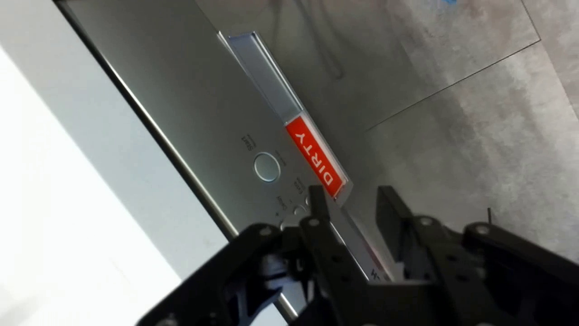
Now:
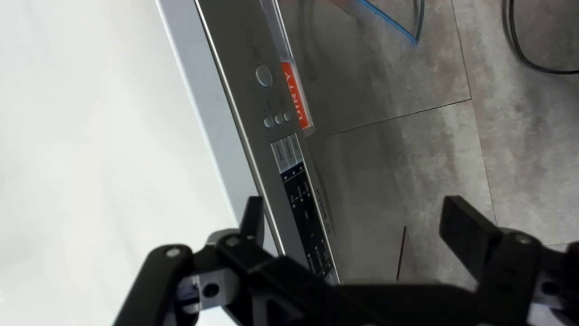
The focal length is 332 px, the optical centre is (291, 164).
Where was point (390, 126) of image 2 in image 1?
[443, 97]
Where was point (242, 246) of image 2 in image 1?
on the gripper
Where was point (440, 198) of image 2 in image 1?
[524, 165]
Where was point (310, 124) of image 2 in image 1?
[344, 180]
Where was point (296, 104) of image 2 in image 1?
[321, 166]
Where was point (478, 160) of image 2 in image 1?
[566, 111]
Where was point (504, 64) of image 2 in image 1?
out of view
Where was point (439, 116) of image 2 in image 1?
[502, 71]
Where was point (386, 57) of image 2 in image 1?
[419, 22]
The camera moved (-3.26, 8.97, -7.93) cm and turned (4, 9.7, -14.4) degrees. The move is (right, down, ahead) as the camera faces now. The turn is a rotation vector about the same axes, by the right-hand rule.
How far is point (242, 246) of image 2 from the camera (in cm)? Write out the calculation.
In image 1: it moves with the camera, so can't triangulate
Depth ≈ 11.2 cm
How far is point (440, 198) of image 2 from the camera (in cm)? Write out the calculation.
In image 1: (524, 165)
Lens distortion: small
With the camera's turn undone = (524, 165) rotated by (-4, -9.7, 14.4) degrees = (441, 233)
Parallax in y = 233 - 198 = 35 px
Pixels from centre = 233 - 164 = 69 px
Depth = (focal length * move down - pixels from centre * move ahead) / parallax = (332 * 8.97 - 69 * (-7.93)) / 35 = (2978.04 - (-547.17)) / 35 = 3525.21 / 35 = 100.7 cm
